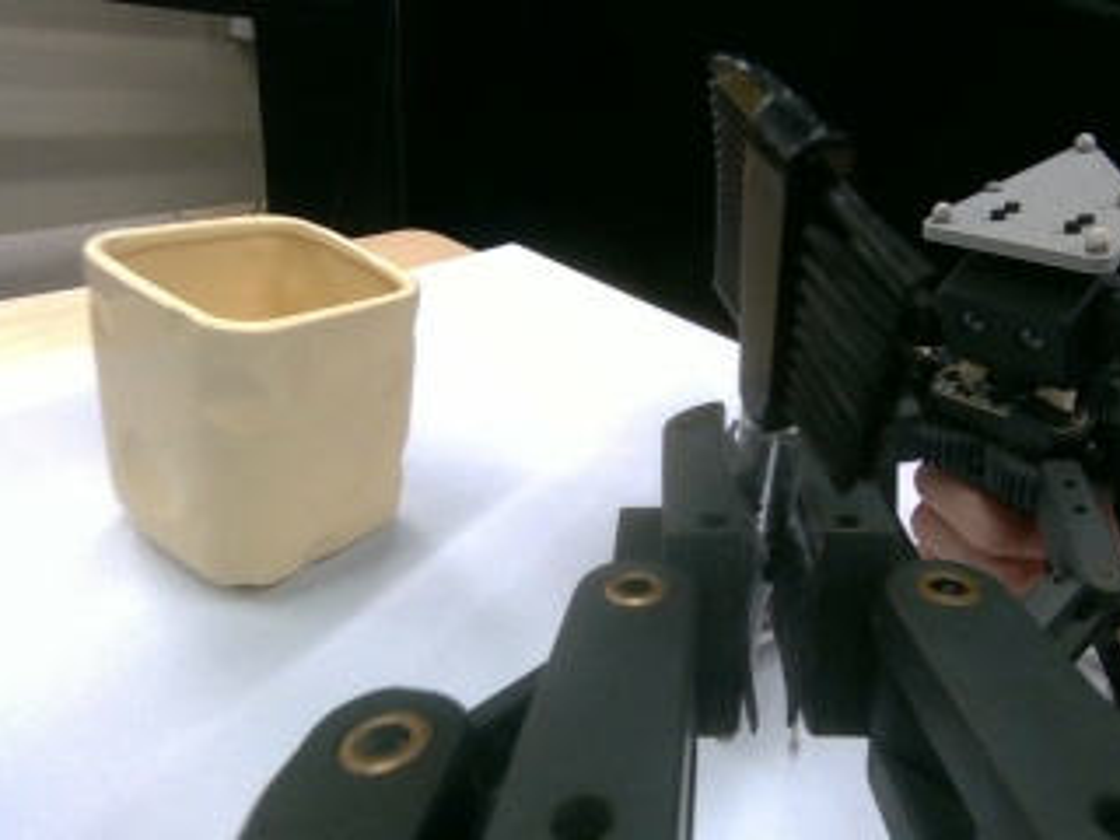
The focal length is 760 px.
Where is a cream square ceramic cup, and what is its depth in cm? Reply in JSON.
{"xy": [218, 393], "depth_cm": 22.4}
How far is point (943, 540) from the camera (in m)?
0.279
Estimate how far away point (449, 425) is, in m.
0.395
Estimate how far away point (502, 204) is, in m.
1.263
